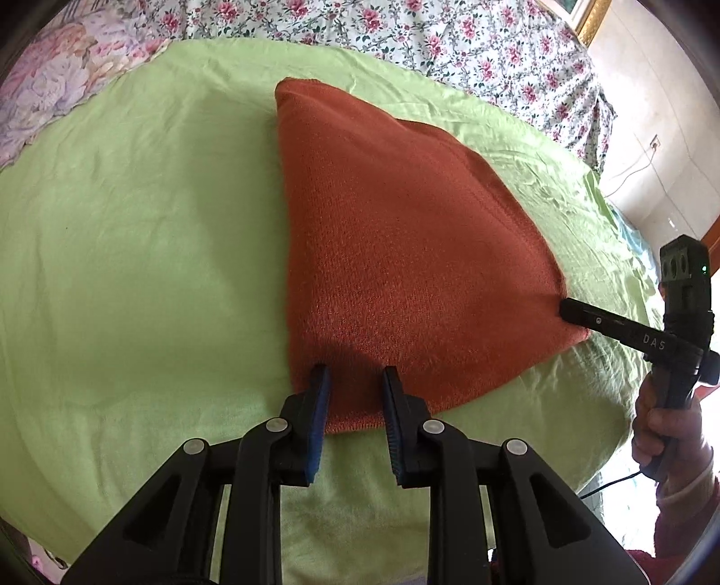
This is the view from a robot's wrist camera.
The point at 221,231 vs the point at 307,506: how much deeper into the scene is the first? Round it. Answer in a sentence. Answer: It's 0.06m farther away.
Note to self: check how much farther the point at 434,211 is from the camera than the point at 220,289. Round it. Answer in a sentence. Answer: I'd say 0.04m.
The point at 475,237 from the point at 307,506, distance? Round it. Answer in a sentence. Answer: That's roughly 0.19m.
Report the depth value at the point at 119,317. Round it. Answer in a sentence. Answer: Its depth is about 0.11m.
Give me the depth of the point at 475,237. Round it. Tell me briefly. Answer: Maybe 0.18m.
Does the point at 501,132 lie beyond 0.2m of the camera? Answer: Yes
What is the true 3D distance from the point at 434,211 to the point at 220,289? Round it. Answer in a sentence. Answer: The distance is about 0.14m.
